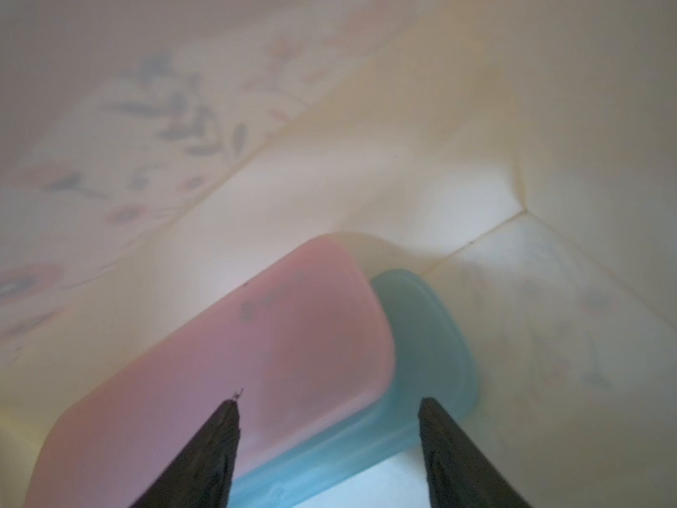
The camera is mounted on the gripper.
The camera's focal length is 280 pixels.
Between the spot at (x=443, y=426) and the spot at (x=477, y=429), the nearer to the camera turns out to be the spot at (x=443, y=426).
Between the spot at (x=413, y=418) and the spot at (x=437, y=421), the nearer to the camera turns out to be the spot at (x=437, y=421).
Between the spot at (x=460, y=419) and the spot at (x=477, y=471), the nearer to the camera turns out to be the spot at (x=477, y=471).
